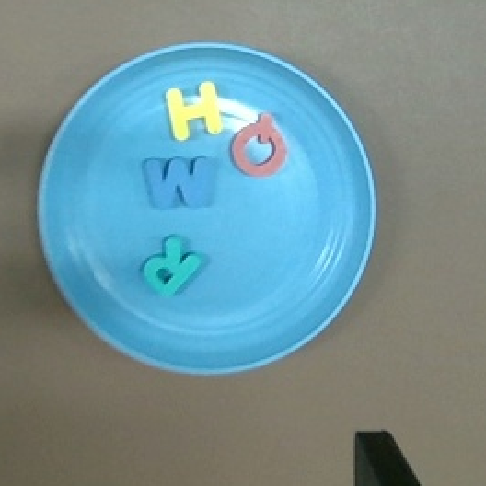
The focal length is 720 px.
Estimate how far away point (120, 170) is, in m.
0.437
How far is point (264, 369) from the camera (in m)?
0.455
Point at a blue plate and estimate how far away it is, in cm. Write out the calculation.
Location: (208, 185)
Opposite edges: (39, 208), (374, 208)
Size in the image = 374 − 39 = 335 px
True size ≈ 19.7 cm
Depth = focal length × true size ÷ size in the image = 720 × 19.7 ÷ 335 = 42.3 cm
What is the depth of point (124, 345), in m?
0.432
